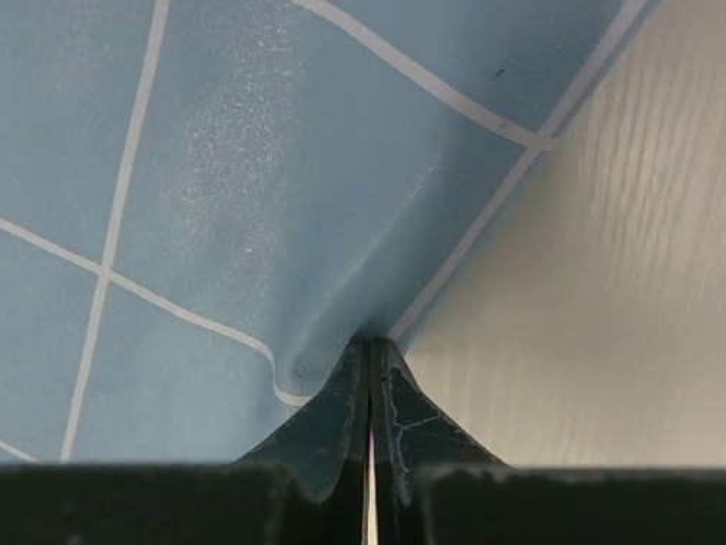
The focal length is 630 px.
The Euclidean distance from the surface at (x=222, y=371) to the surface at (x=533, y=122) measures 0.10 metres.
Between the surface at (x=713, y=152) and the surface at (x=431, y=422), the distance is 0.08 metres.
The camera is separated from the surface at (x=222, y=371) by 0.17 metres.
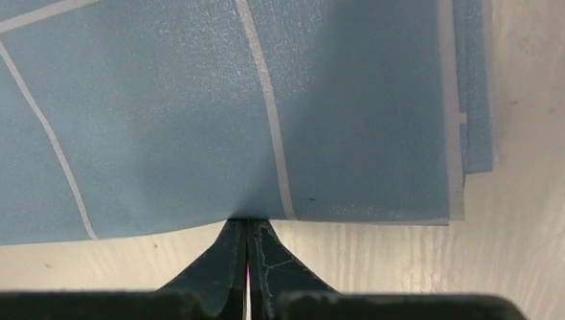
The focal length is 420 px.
The Euclidean distance from the surface at (x=205, y=174) to the surface at (x=118, y=224) measures 0.05 metres.
Between the surface at (x=477, y=217) and the surface at (x=69, y=82), the distance is 0.14 metres.
The camera is separated from the surface at (x=477, y=217) by 0.13 metres.
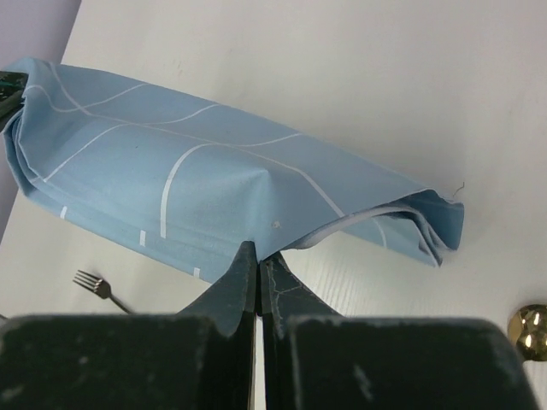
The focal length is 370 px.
The Euclidean distance from the surface at (x=543, y=256) to the surface at (x=352, y=107) measures 0.23 metres.
Between the surface at (x=298, y=283) and the surface at (x=512, y=224), the distance is 0.30 metres.
The camera is separated from the surface at (x=352, y=107) by 0.42 metres.
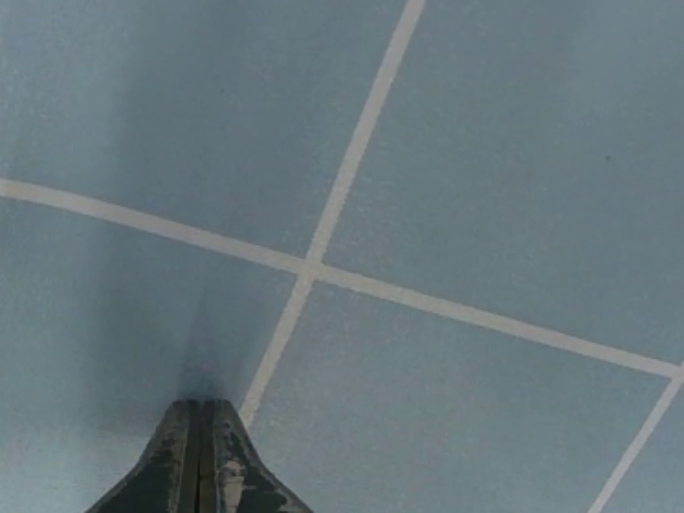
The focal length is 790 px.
The Euclidean distance from the surface at (x=492, y=6) to the surface at (x=402, y=173) measures 0.03 metres.
Between the surface at (x=508, y=85) and the surface at (x=356, y=174), the distance is 0.03 metres.
The camera is separated from the surface at (x=356, y=174) by 0.13 metres.
